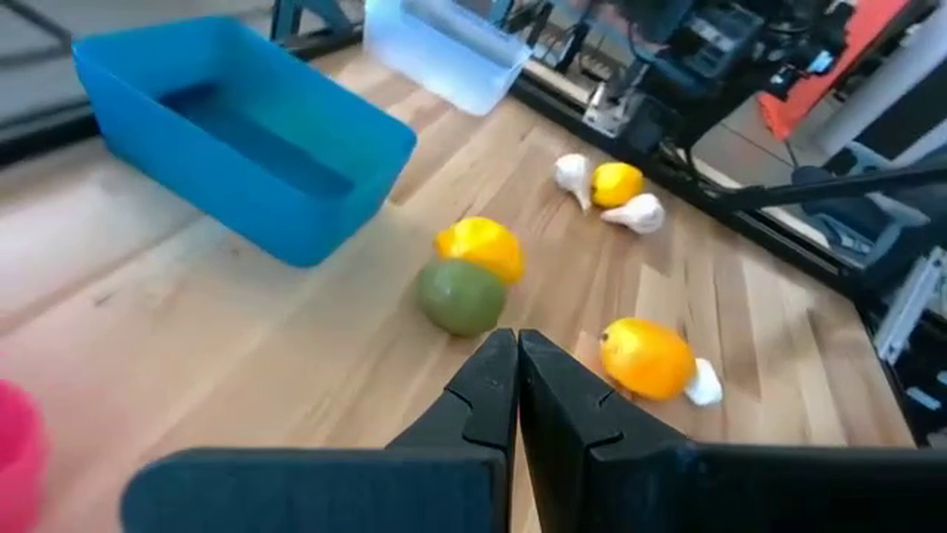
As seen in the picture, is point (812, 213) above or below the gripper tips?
Above
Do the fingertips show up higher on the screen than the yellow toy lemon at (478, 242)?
Nope
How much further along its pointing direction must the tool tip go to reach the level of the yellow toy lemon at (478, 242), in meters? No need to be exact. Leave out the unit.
0.23
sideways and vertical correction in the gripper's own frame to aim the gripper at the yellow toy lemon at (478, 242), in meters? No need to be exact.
left: 0.01; down: 0.04
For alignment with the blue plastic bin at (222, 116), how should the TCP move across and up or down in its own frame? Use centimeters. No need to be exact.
left: 22; up: 4
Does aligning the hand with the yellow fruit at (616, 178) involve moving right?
Yep
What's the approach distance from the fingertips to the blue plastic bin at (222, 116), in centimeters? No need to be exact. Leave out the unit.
31
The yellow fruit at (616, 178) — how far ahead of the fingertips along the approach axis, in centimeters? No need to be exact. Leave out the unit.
42
